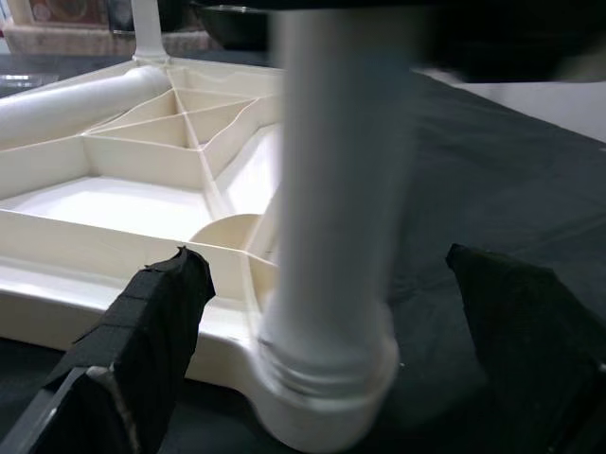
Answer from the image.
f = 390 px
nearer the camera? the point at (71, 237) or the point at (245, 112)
point at (71, 237)

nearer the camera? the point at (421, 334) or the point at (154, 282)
point at (154, 282)

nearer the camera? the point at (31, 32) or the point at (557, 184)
point at (557, 184)

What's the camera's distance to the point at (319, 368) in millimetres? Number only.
121

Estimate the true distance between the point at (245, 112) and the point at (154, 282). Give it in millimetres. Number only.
290

